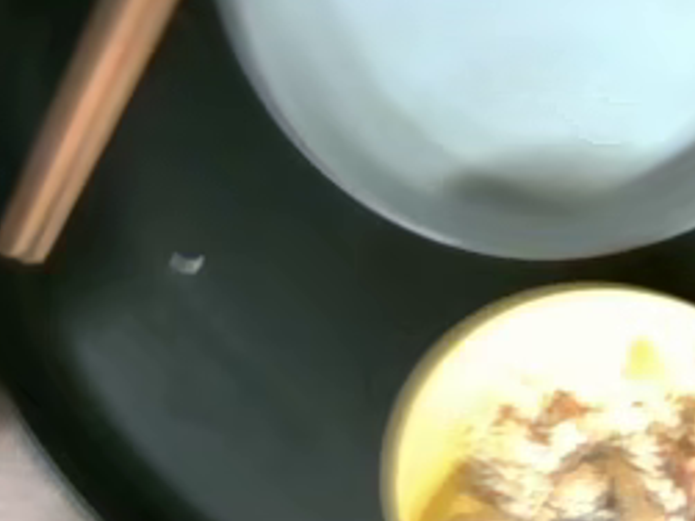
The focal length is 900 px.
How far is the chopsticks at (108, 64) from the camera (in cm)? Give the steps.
Actual span ≈ 2.4 cm
Edge pixels: (77, 50), (140, 79)
Span in pixels = √((140 − 77)² + (79 − 50)²) = 69 px
Depth = focal length × actual span / span in pixels = 900 × 2.4 / 69 = 31.3 cm
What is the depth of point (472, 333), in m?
0.25
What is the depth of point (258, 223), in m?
0.31
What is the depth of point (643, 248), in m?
0.27
